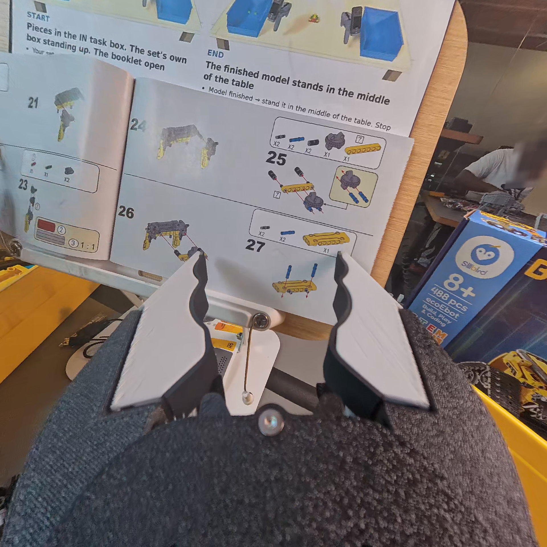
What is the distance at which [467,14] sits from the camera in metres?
2.595

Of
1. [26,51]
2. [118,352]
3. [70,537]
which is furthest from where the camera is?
[26,51]

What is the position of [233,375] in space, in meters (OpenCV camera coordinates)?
(-0.050, 0.128, 0.287)

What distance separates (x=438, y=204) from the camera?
58.51 inches

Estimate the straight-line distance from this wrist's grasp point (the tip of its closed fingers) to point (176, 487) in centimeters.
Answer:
12.4

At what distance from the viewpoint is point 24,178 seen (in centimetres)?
16.9

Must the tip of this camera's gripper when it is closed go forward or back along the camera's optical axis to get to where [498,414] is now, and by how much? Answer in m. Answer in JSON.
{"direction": "forward", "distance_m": 0.049}

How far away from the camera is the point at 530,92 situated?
245.3 cm

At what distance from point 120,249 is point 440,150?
1.708 meters

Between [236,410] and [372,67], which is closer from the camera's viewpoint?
[372,67]

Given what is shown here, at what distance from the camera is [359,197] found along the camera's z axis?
147 millimetres

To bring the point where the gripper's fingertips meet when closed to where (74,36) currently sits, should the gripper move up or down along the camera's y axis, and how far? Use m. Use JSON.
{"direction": "up", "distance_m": 0.148}

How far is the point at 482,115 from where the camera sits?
8.644 feet

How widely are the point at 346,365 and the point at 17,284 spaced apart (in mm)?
323

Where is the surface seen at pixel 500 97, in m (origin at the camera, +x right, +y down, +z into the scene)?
(2.526, -1.965, 2.555)

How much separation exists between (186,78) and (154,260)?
0.409ft

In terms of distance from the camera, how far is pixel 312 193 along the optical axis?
150mm

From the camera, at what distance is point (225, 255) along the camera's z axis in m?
0.160

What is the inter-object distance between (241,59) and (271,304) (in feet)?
0.527

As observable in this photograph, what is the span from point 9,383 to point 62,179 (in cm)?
23.9

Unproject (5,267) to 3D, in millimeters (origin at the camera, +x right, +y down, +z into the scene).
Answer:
(-408, -9, 350)

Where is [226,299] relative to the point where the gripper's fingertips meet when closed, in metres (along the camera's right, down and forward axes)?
(-0.033, 0.032, 0.006)

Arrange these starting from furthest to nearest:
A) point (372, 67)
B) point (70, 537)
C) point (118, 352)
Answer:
point (372, 67), point (118, 352), point (70, 537)

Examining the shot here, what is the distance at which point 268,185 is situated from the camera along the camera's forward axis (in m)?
0.153

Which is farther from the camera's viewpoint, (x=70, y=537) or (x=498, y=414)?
(x=498, y=414)

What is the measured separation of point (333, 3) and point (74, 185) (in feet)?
0.671

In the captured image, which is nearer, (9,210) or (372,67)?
(372,67)
